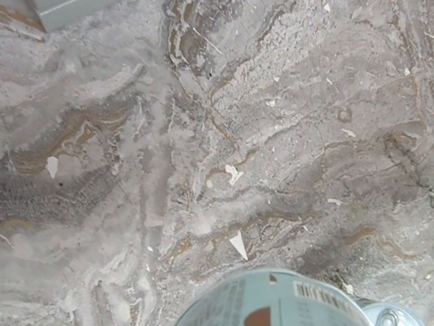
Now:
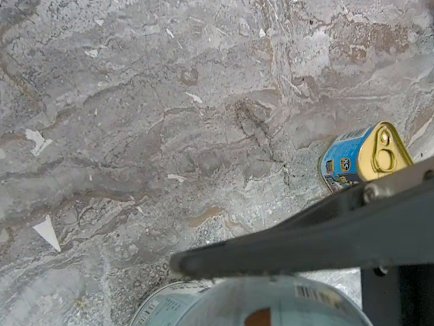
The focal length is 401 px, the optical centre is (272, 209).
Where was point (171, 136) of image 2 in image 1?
[330, 166]
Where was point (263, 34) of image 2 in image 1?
[408, 72]
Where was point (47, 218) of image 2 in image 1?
[239, 233]
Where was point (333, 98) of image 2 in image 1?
out of view
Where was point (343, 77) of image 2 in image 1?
out of view
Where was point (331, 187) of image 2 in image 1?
out of view
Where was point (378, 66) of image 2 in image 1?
out of view
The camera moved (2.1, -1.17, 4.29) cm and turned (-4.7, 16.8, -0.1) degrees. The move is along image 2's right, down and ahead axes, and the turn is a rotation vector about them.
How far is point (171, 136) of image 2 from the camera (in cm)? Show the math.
Match in image 1: (330, 166)
Lens distortion: small, but non-square pixels can throw off triangulation
Estimated depth ≈ 27.1 cm
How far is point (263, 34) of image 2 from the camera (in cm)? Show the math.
Match in image 1: (408, 72)
Lens distortion: small, but non-square pixels can throw off triangulation
Estimated depth ≈ 31.5 cm
